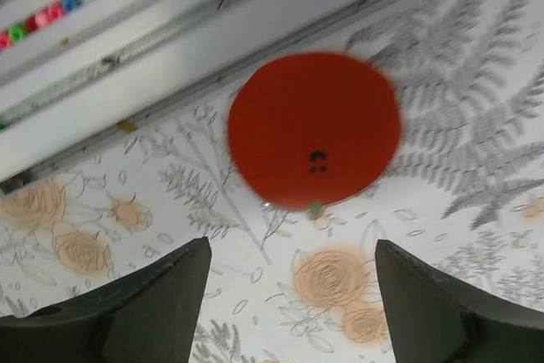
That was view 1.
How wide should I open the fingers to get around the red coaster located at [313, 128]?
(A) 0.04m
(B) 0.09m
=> B
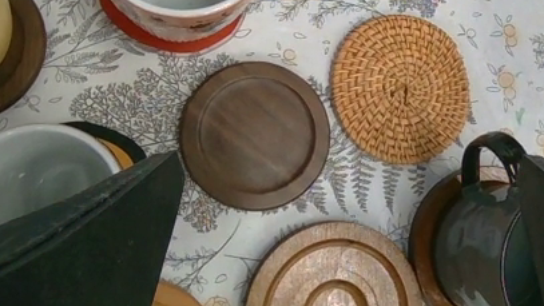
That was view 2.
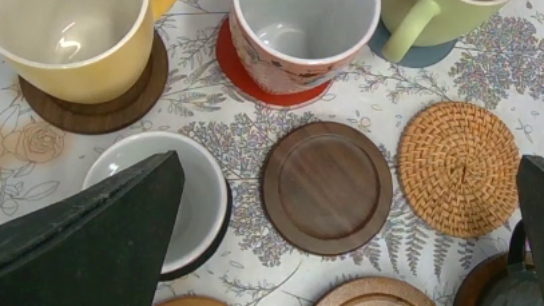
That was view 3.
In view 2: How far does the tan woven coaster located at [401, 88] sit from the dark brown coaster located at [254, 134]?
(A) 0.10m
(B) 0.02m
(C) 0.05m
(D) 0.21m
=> A
